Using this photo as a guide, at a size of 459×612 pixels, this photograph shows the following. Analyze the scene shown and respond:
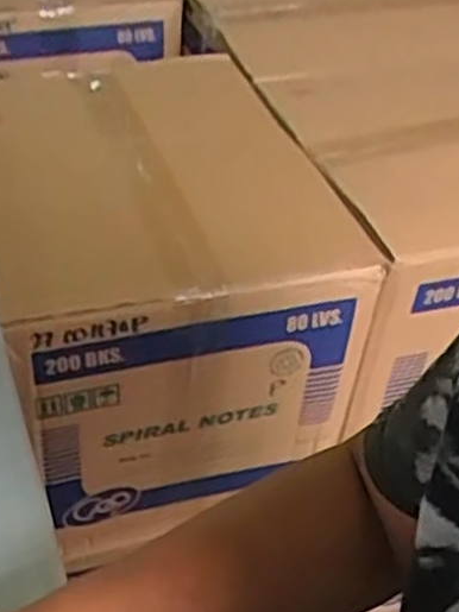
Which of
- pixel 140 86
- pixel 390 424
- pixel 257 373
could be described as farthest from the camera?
pixel 140 86

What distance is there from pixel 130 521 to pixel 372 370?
0.922 ft

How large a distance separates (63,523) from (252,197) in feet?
1.19

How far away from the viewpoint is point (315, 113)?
3.006 ft

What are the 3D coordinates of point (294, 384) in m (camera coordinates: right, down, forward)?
(0.059, 0.072, 0.786)

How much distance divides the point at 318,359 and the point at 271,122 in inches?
10.40

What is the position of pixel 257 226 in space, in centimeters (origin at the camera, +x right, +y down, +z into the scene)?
(2.5, -7.2, 80.5)

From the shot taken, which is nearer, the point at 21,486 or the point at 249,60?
the point at 21,486

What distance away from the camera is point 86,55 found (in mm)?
1071

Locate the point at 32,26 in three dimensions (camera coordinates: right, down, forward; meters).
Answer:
(-0.245, -0.345, 1.084)

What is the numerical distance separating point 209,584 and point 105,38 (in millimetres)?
910

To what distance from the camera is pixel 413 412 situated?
0.37 m

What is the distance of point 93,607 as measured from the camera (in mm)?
332

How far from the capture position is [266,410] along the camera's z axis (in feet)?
2.62

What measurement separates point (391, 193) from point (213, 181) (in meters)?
0.17

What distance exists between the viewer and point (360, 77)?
3.300ft

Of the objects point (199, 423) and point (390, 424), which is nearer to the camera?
point (390, 424)

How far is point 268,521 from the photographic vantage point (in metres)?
0.39

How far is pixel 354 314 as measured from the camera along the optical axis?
75.5cm

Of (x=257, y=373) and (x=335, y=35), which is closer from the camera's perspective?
(x=257, y=373)

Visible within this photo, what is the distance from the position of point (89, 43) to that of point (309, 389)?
0.58m

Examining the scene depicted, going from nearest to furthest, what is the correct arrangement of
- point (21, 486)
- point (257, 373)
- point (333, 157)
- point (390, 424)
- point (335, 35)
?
point (390, 424)
point (21, 486)
point (257, 373)
point (333, 157)
point (335, 35)

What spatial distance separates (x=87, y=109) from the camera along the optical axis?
943 mm
